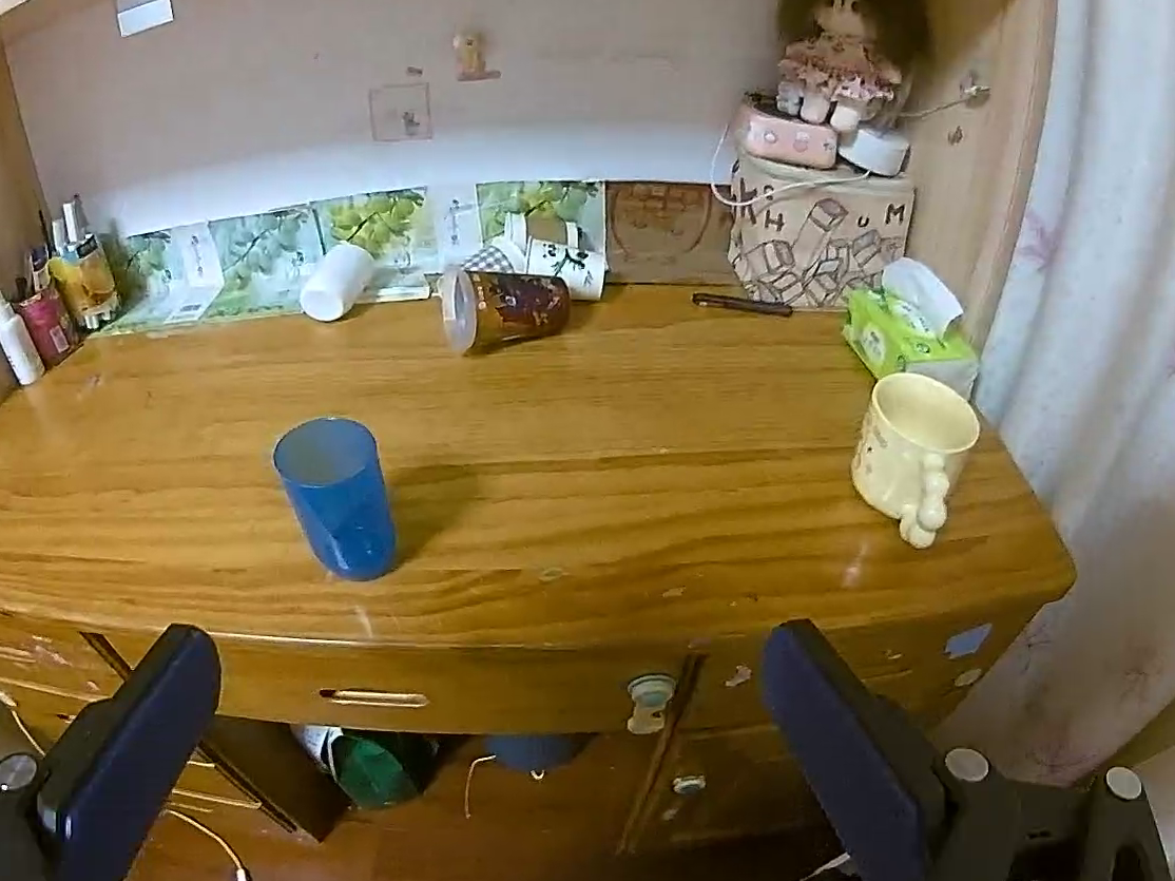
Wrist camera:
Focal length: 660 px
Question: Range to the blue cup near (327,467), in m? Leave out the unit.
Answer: 0.390

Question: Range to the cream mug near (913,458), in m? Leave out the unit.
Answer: 0.395

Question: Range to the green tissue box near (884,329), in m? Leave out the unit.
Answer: 0.538

